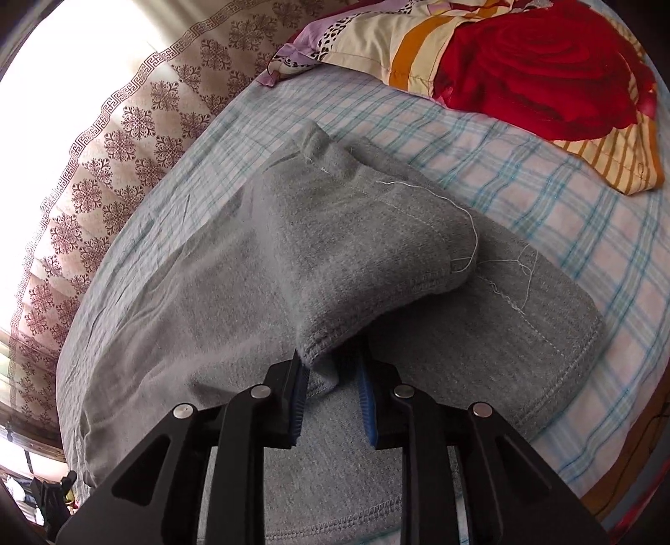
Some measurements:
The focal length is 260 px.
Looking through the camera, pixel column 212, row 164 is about 15.4 in away.
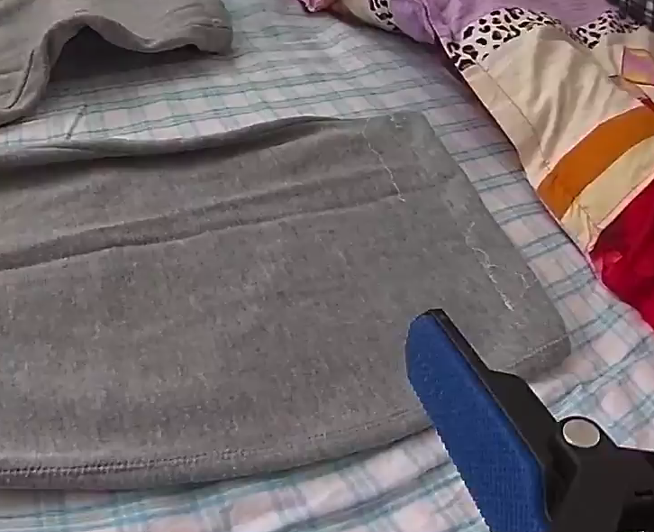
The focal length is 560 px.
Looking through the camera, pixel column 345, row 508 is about 9.1 in away.
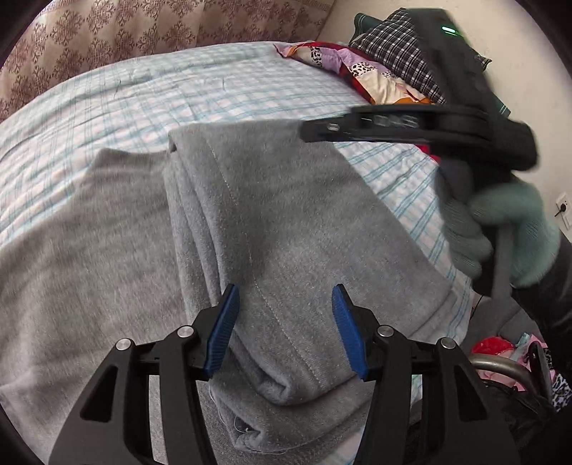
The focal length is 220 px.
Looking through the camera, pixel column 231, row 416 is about 3.6 in away.
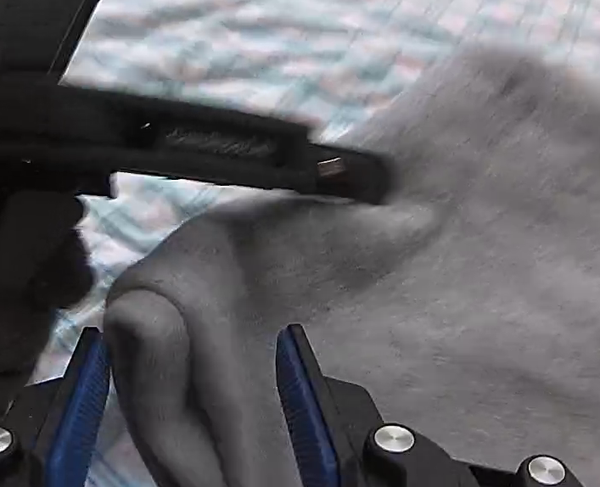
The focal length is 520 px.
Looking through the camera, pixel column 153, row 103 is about 4.3 in away.
